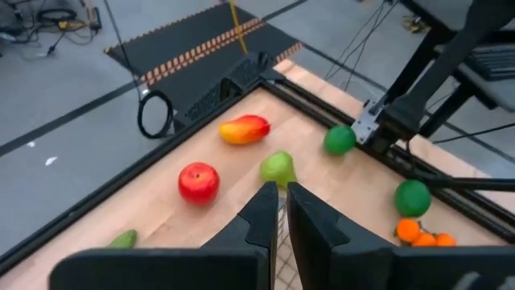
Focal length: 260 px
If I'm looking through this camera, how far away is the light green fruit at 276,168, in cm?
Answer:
52.8 centimetres
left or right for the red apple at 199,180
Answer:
left
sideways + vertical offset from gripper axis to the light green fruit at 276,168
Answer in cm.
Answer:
right: 2.2 centimetres, then down: 16.5 centimetres
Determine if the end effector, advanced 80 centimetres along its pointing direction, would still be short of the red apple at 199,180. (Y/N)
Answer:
N
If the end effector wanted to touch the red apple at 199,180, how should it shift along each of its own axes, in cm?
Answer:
left: 12.0 centimetres, then down: 16.0 centimetres, then forward: 32.5 centimetres
